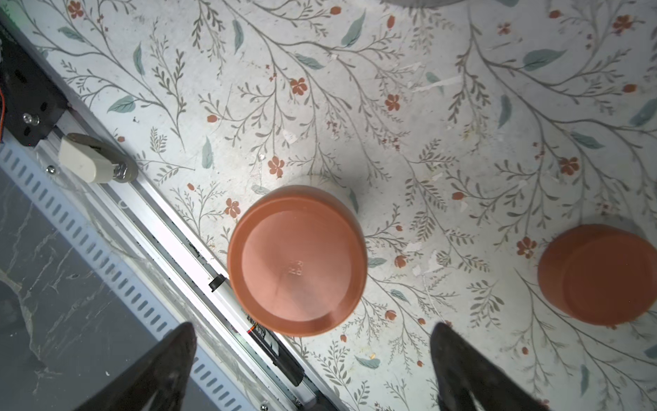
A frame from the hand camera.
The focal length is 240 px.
In this image, the depth of pixel (x=580, y=378) is roughly 26 cm.
The depth at pixel (x=500, y=239) is 24 cm.
The distance from the camera to pixel (x=430, y=400) is 27 cm.
Between pixel (x=231, y=220) and pixel (x=298, y=260), the greater distance from the camera belongs to pixel (x=231, y=220).
Pixel (x=216, y=368) has a depth from the camera of 28 cm.
Relative to the camera, pixel (x=468, y=146) sits at a depth of 22 cm.
The vector from pixel (x=468, y=146) to pixel (x=298, y=260) has a length of 19 cm.
